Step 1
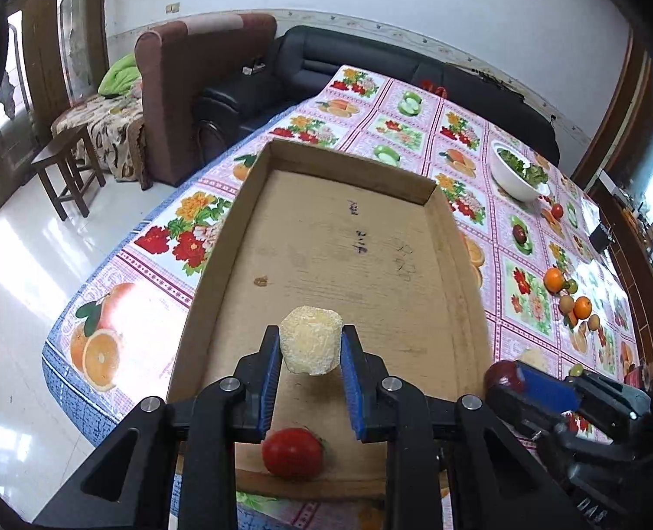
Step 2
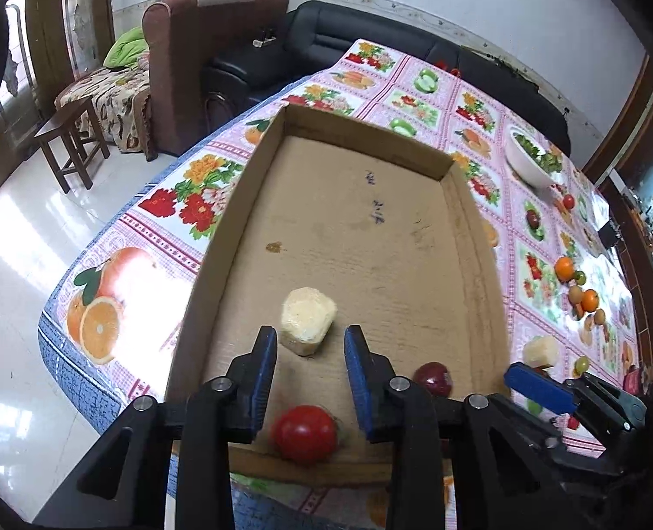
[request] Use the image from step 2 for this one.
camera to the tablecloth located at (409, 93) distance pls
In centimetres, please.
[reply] 41.9 cm
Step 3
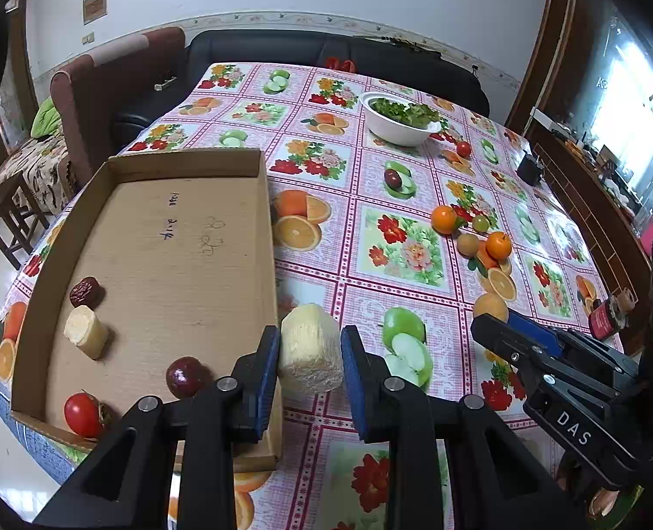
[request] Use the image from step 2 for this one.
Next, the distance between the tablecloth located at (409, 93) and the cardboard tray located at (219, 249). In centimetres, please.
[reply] 47.4 cm
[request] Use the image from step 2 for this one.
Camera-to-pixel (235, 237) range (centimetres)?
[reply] 17.7 cm
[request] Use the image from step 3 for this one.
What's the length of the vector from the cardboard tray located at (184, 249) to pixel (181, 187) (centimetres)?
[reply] 9.8 cm
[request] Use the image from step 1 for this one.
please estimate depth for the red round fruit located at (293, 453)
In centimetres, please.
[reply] 11.3 cm
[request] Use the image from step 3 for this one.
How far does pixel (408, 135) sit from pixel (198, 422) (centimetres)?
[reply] 43.6 cm
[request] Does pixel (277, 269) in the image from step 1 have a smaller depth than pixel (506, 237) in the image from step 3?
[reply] Yes
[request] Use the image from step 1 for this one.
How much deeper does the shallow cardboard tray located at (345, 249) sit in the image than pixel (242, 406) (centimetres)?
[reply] 16.9 cm
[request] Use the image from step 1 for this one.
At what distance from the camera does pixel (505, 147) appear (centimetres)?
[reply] 41.8 cm
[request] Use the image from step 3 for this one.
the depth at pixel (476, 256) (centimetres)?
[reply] 28.8 cm
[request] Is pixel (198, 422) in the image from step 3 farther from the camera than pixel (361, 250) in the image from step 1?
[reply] No
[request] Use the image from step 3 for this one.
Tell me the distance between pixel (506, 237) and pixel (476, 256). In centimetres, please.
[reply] 5.0 cm
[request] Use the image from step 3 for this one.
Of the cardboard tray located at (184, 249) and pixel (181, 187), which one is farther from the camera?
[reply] Pixel (181, 187)
